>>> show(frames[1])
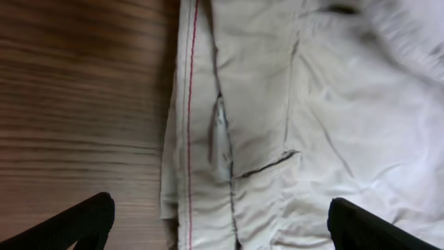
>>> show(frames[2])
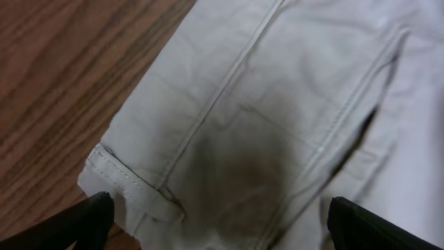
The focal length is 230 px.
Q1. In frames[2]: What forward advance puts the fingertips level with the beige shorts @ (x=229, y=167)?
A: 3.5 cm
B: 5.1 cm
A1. A

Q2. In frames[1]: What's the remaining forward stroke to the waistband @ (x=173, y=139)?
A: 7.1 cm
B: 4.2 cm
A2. A

